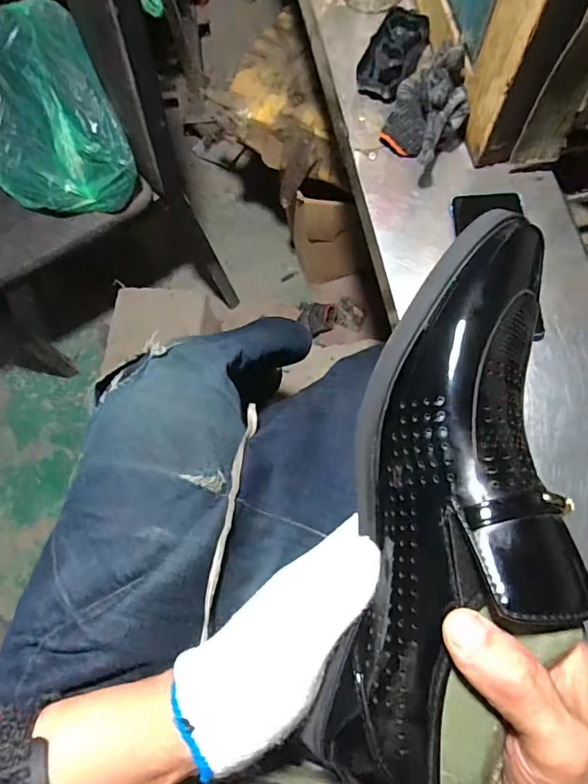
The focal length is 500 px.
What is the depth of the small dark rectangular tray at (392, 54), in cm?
57.2
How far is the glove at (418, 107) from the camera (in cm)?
51.6
